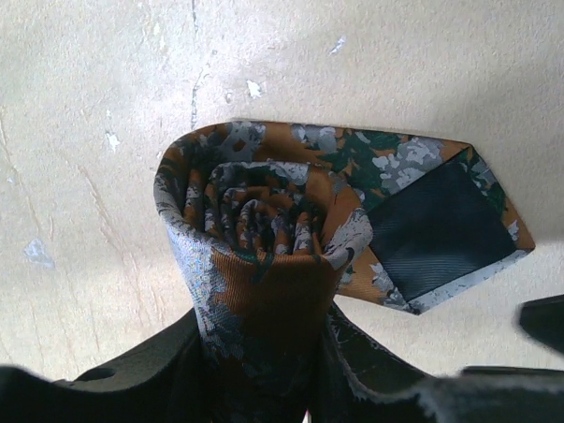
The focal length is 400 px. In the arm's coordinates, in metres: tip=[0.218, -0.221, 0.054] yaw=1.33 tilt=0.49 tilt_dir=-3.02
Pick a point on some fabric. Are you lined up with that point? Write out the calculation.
Fabric: at (226, 177)
Going straight down, the gripper lands at: (271, 296)
Offset right in the picture ≈ -0.020 m
Offset up in the picture ≈ 0.040 m
Picture right, in the arm's axes = (cos(yaw), sin(yaw)) = (cos(1.33), sin(1.33)) = (0.238, 0.971)
Picture up, in the arm's axes = (-sin(yaw), cos(yaw)) = (-0.971, 0.238)
Move = offset right × picture right + offset up × picture up = -0.020 × (0.238, 0.971) + 0.040 × (-0.971, 0.238) = (-0.044, -0.010) m
Target = tip + move = (0.218, -0.221) + (-0.044, -0.010) = (0.174, -0.231) m
Distance to move = √((-0.044)² + (-0.010)²) = 0.045 m
Lined up (within 0.02 m)? 0.045 ≥ 0.02, so no
